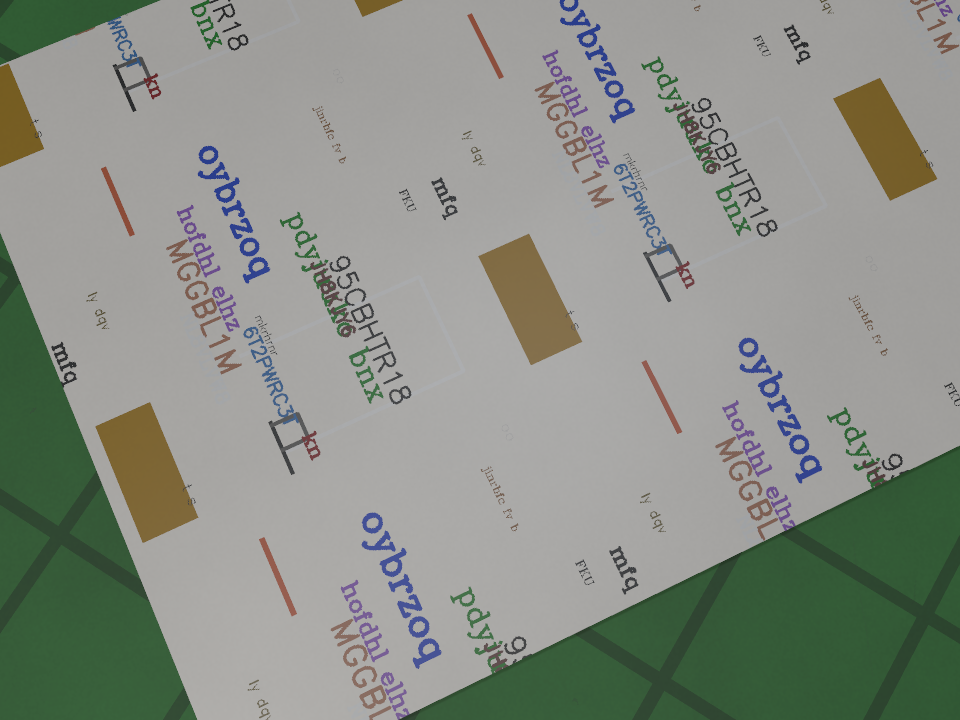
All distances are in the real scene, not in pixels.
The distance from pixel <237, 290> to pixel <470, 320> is 1.9 inches.
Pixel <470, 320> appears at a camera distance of 9.0 inches.
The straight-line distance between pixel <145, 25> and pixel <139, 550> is 4.5 inches.
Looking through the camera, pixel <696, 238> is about 9.1 inches away.
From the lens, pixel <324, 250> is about 9.0 inches away.
